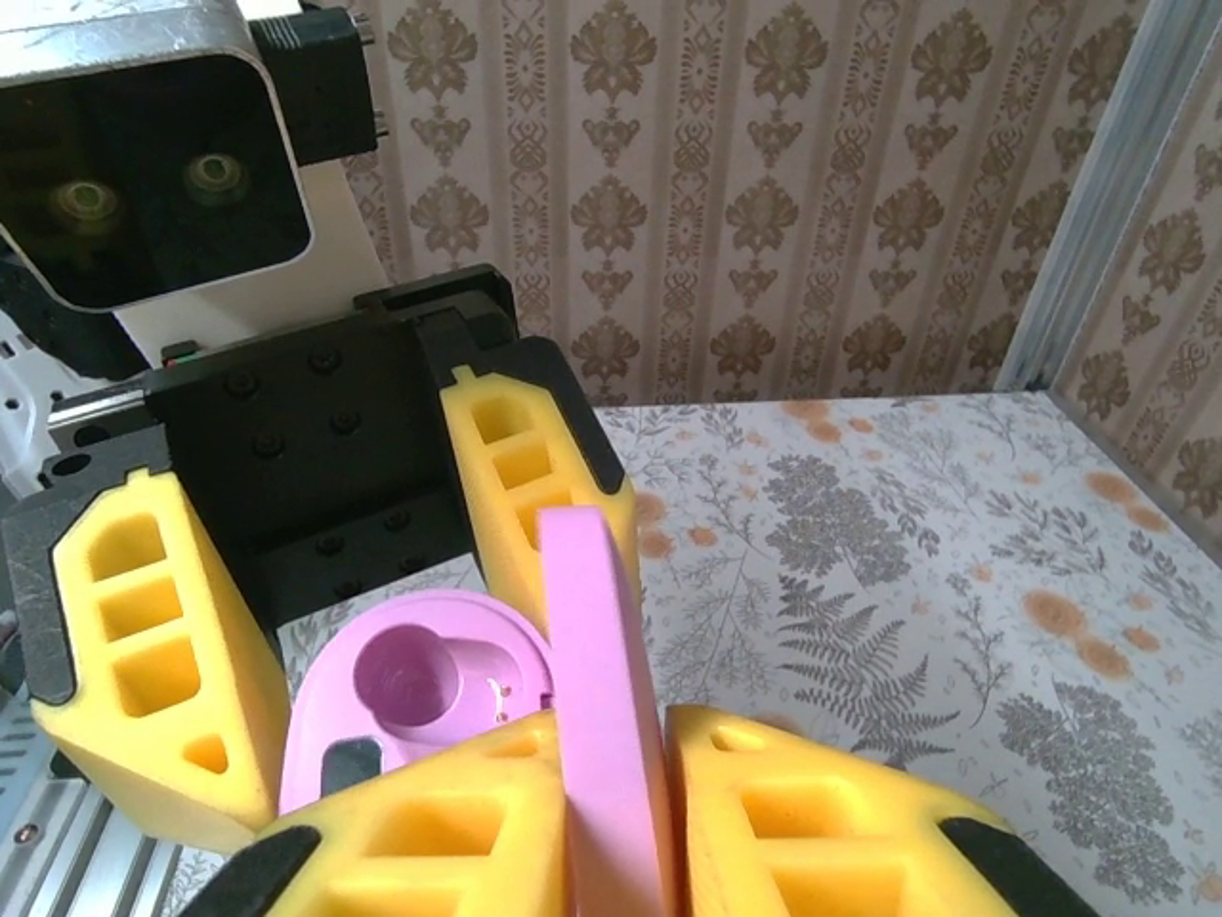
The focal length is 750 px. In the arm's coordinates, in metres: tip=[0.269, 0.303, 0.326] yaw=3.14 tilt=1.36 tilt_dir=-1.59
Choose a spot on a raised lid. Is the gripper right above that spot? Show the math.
Raised lid: at (596, 631)
Where the gripper would land: (626, 742)
Offset right in the image ≈ -0.004 m
Offset up in the image ≈ -0.004 m
Image right, in the arm's axes = (cos(yaw), sin(yaw)) = (cos(3.14), sin(3.14)) = (-1.000, 0.002)
Image up, in the arm's axes = (-sin(yaw), cos(yaw)) = (-0.002, -1.000)
Move = offset right * image right + offset up * image up = -0.004 * (-1.000, 0.002) + (-0.004) * (-0.002, -1.000) = (0.004, 0.004) m
Target = tip + move = (0.269, 0.303) + (0.004, 0.004) = (0.273, 0.307) m
Distance to move = sqrt(0.004^2 + 0.004^2) = 0.006 m
Lined up (within 0.02 m)? 0.006 < 0.02, so yes
